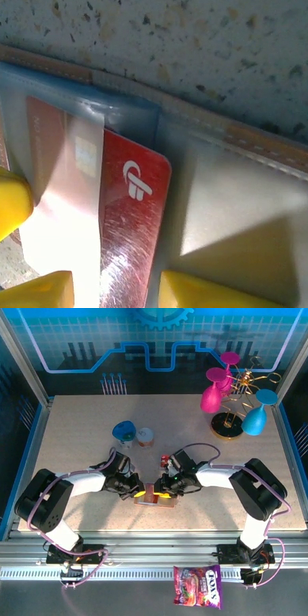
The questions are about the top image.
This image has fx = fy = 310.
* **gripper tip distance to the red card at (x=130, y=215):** 2.4 centimeters
